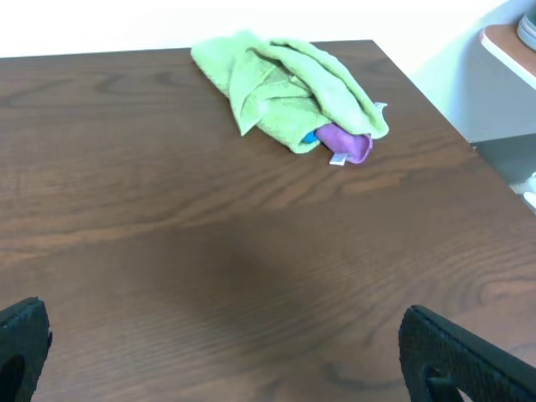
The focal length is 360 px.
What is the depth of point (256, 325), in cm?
36.1
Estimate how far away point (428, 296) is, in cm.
40.8
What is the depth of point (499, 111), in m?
1.197
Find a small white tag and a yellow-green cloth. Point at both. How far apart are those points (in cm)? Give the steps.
Small white tag: pixel (340, 158), depth ≈ 49.5 cm
Yellow-green cloth: pixel (287, 84), depth ≈ 49.3 cm
Gap across the image ≈ 12.3 cm
Depth gap = 49.5 - 49.3 = 0.2 cm
Total distance = sqrt(gap across the image^2 + depth gap^2) = sqrt(12.3^2 + 0.2^2) = 12.3 cm
